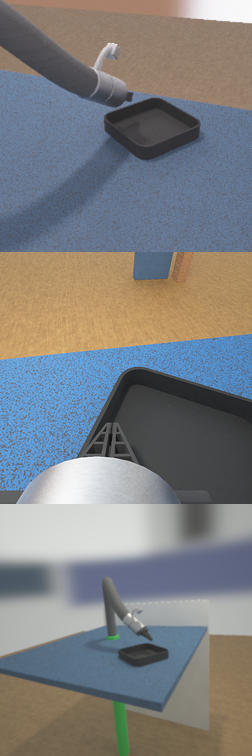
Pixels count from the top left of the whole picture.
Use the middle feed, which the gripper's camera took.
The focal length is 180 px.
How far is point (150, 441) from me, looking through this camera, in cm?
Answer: 20.1 cm
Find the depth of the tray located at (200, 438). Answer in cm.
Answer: 20.7 cm
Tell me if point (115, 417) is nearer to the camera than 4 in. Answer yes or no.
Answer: no
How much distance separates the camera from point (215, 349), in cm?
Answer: 31.7 cm
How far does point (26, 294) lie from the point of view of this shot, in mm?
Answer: 2263 mm
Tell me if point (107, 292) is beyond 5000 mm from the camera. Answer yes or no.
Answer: no
